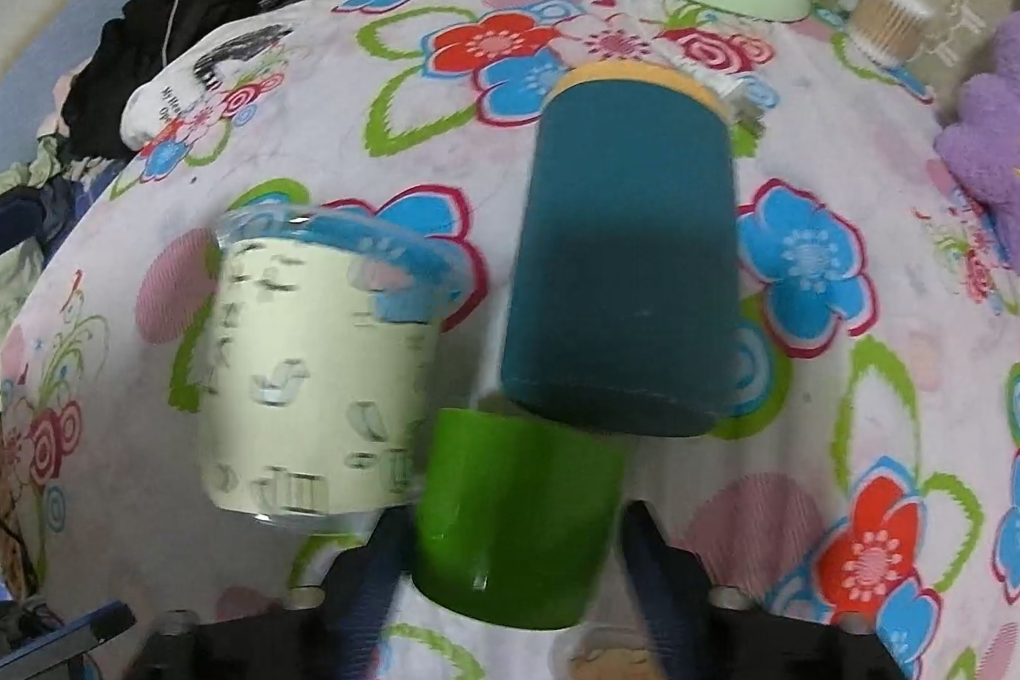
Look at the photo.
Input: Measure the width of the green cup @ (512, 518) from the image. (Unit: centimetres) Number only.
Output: 5
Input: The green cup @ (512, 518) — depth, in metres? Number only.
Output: 0.09
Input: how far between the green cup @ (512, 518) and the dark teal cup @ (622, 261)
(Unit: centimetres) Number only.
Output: 6
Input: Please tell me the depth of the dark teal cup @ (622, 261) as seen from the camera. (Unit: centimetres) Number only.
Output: 10
